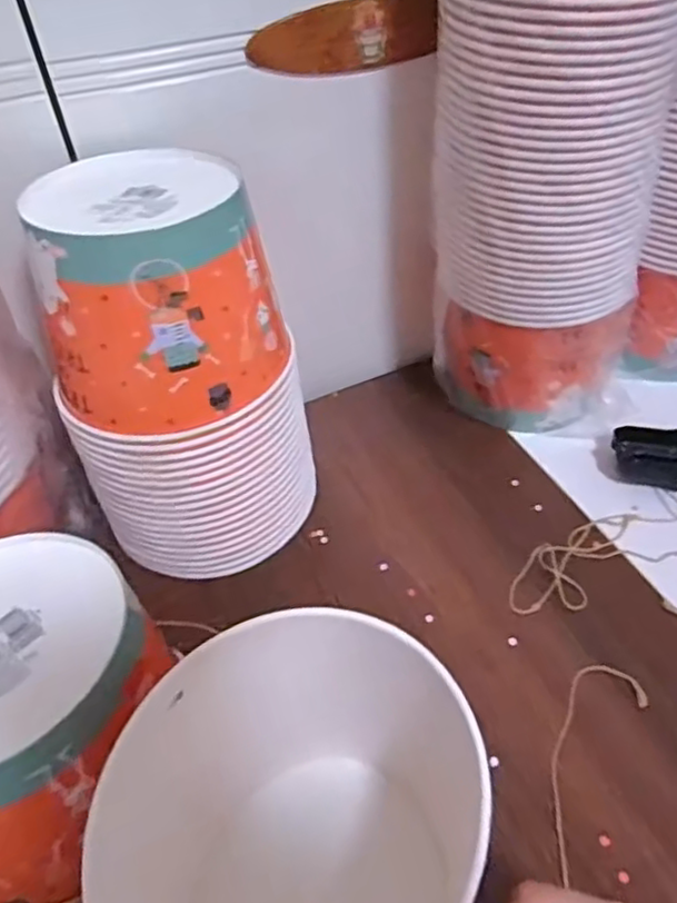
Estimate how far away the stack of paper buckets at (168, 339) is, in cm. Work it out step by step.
Opposite edges: (130, 149), (219, 578)
Actual size ≈ 30.4 cm
Apparent size = √((219 - 130)² + (578 - 149)²) = 438 px
Focal length ≈ 710 px
Depth = focal length × actual size / apparent size = 710 × 30.4 / 438 = 49.3 cm
